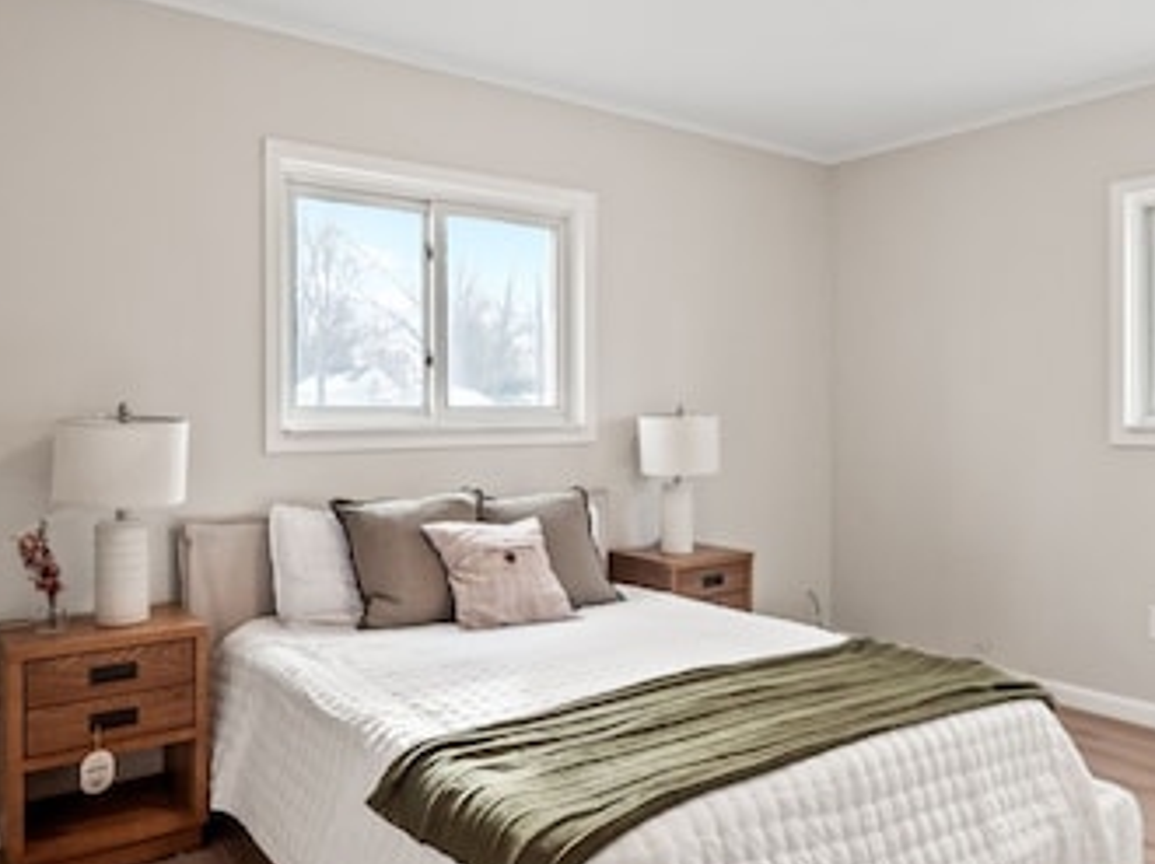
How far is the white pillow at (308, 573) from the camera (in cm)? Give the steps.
Edges: (314, 506), (314, 627)
Physical size ≈ 37.6 cm
Size in the image = 627 - 506 = 121 px
Focal length ≈ 1000 px
Depth = focal length * physical size / size in the image = 1000 * 37.6 / 121 = 310.7 cm
